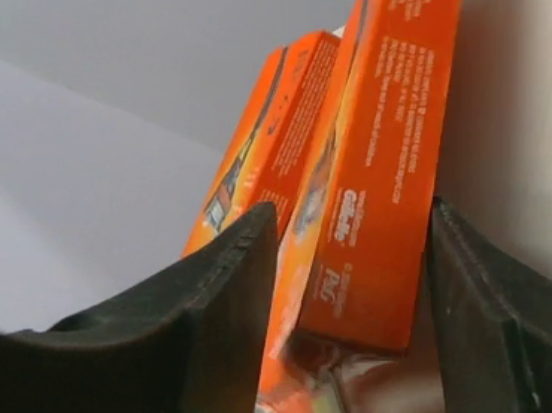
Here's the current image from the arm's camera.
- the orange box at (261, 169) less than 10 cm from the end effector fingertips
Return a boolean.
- false
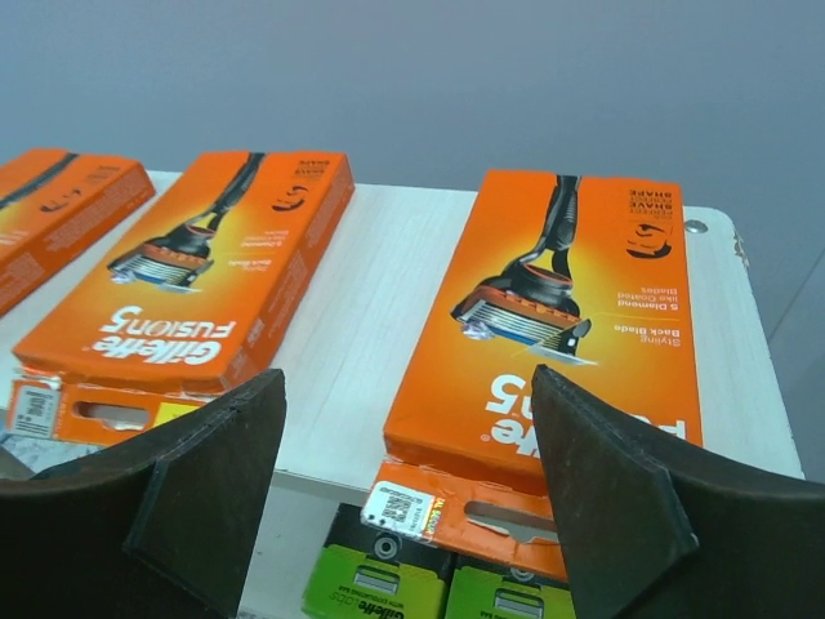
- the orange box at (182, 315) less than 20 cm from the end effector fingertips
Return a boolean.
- true
